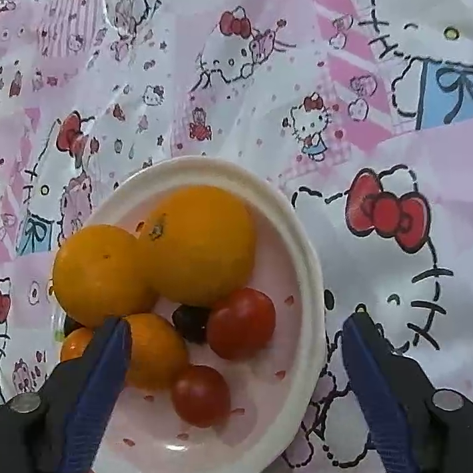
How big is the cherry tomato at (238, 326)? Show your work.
Physical span ≈ 3.8 cm
Edges: (211, 349), (271, 300)
Span in the image = sqrt((271 - 211)^2 + (349 - 300)^2) = 77 px
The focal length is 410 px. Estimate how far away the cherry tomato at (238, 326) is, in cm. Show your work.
Depth = focal length * physical span / span in the image = 410 * 3.8 / 77 = 20.2 cm
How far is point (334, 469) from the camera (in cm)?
15.4
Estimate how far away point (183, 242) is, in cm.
18.8
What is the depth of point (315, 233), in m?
0.20
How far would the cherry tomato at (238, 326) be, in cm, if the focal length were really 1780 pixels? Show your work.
Depth = focal length * physical span / span in the image = 1780 * 3.8 / 77 = 87.8 cm
